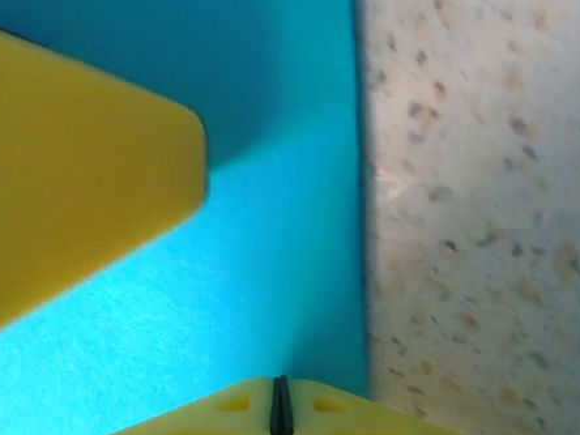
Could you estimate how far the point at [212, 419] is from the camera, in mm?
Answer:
72 mm
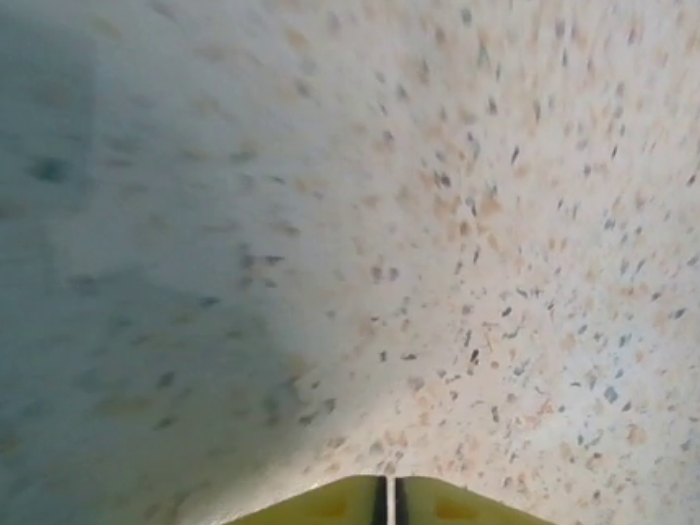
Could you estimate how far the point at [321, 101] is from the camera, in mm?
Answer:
94 mm
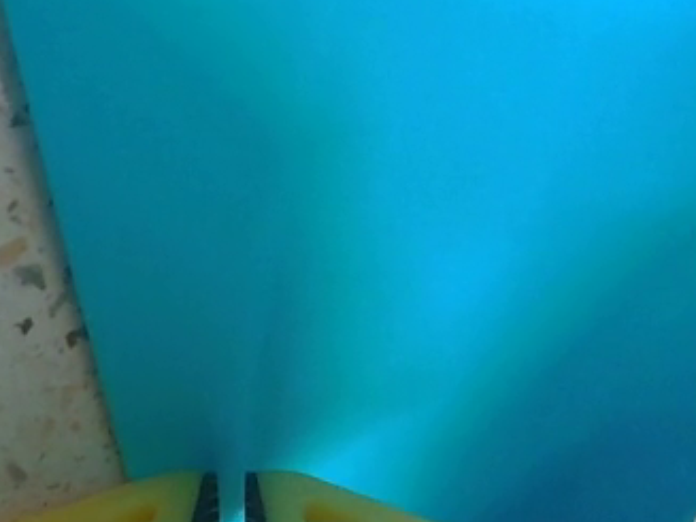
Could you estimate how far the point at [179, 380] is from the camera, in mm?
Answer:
83 mm
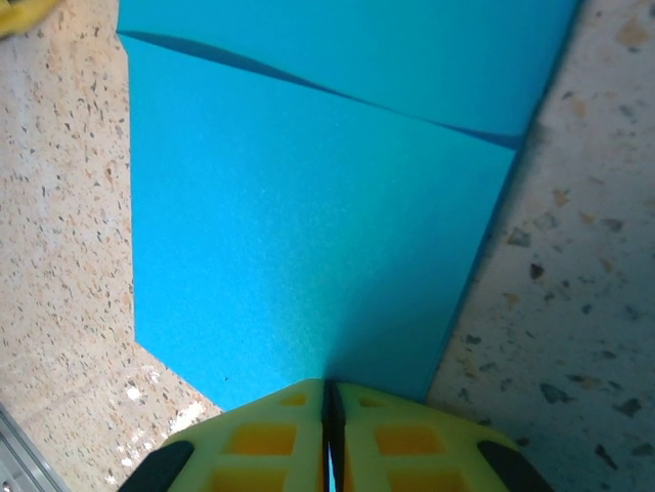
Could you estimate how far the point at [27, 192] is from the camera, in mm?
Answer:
153 mm
